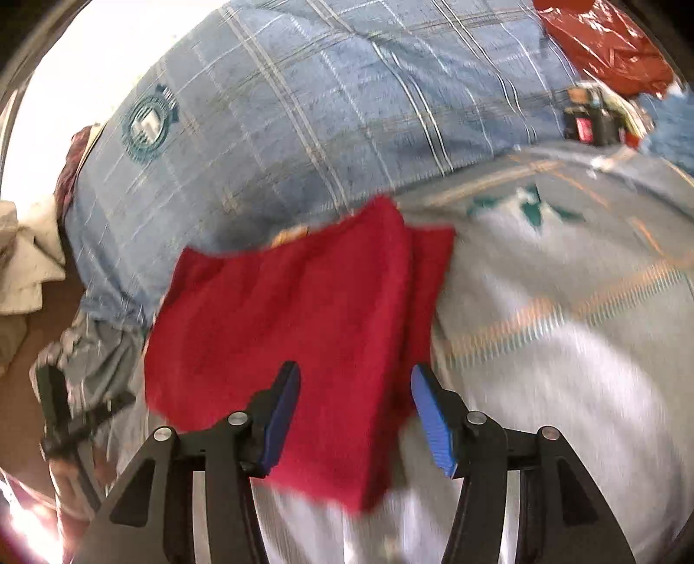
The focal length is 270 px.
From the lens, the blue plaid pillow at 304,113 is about thirty centimetres away.
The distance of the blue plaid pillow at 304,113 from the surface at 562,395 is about forty centimetres.
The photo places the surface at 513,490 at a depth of nine centimetres.
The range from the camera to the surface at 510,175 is twenty-four centimetres.
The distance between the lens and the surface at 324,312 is twenty centimetres.
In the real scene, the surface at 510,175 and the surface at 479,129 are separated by ten centimetres, point to point.
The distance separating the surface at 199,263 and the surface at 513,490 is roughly forty-one centimetres.
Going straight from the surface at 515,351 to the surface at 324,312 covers fourteen centimetres.
